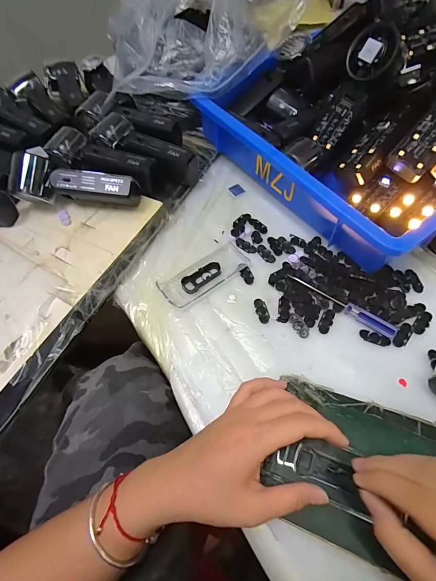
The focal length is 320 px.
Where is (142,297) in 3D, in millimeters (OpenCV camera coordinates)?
(-87, 8, 370)

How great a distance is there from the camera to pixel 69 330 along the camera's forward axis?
0.342 m

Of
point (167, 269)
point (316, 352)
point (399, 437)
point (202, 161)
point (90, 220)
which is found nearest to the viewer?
point (399, 437)

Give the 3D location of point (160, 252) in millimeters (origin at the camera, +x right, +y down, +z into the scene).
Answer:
(-72, -48, 400)

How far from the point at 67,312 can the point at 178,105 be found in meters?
0.374

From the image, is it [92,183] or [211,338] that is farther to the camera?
[92,183]

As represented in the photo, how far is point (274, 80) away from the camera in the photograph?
0.481 metres

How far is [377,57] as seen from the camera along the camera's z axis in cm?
36.6

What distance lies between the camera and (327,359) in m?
0.322

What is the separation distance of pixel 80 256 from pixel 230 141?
0.252m

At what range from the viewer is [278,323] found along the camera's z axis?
0.346m

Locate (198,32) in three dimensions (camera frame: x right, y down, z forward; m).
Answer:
(-0.028, -0.368, 0.460)

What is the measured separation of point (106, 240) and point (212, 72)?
264mm

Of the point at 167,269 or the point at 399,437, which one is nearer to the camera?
the point at 399,437

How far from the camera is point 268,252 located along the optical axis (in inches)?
15.57

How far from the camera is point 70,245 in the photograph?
41.1 centimetres

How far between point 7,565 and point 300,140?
1.714 ft

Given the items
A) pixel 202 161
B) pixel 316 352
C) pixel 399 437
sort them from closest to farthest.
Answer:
pixel 399 437 → pixel 316 352 → pixel 202 161

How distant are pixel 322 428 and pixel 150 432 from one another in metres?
0.170

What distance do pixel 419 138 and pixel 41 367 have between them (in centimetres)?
48.1

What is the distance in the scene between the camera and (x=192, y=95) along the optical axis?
447 millimetres

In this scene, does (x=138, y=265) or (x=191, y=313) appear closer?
(x=191, y=313)

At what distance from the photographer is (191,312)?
0.353 m
